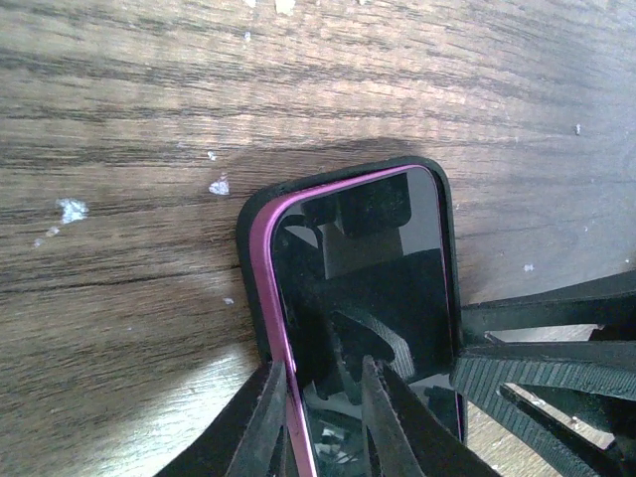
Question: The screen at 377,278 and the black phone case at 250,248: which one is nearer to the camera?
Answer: The black phone case

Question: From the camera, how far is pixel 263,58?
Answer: 10.1cm

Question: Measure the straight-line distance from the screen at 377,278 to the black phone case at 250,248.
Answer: 4.1cm

